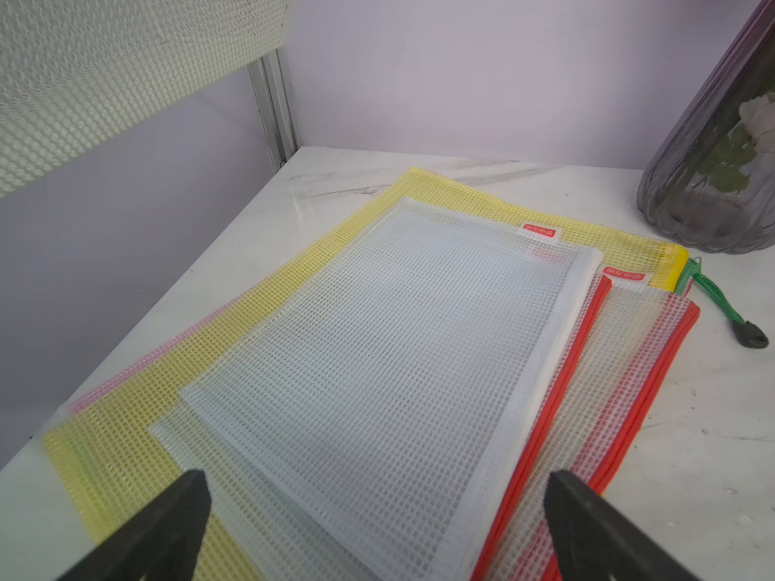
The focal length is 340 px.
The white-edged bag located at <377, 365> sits 11.7 centimeters from the gripper's fingertips.
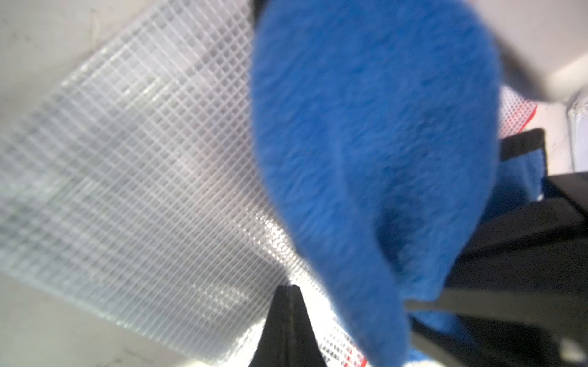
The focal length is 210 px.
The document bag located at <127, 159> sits 8.2 centimeters from the gripper's fingertips.
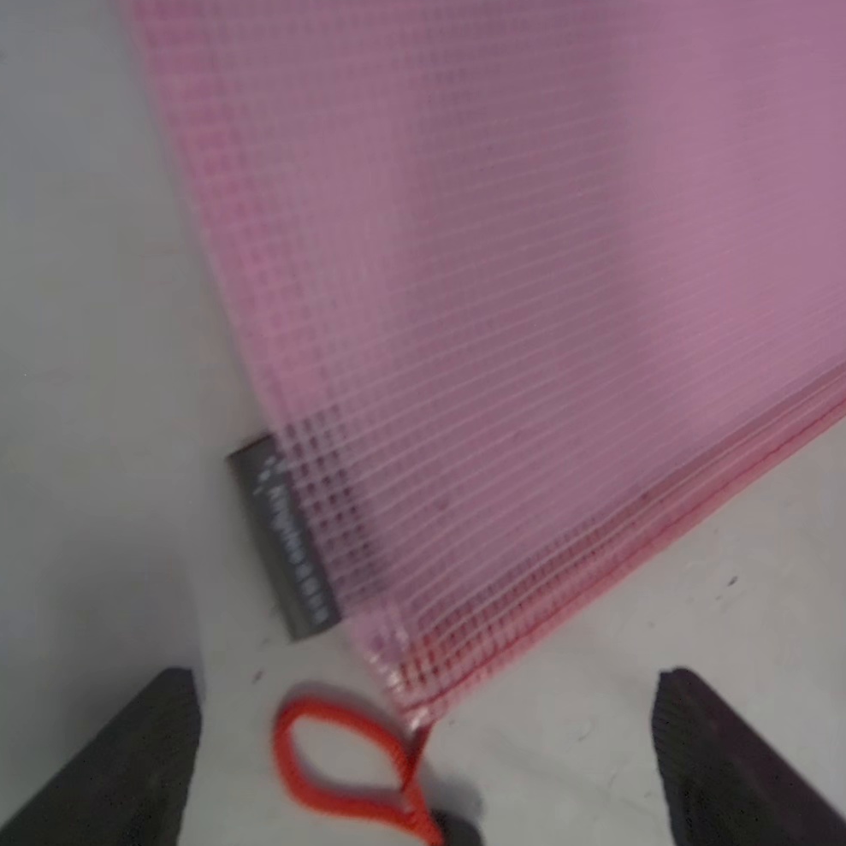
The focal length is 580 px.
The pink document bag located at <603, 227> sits 9.2 centimeters from the gripper's fingertips.
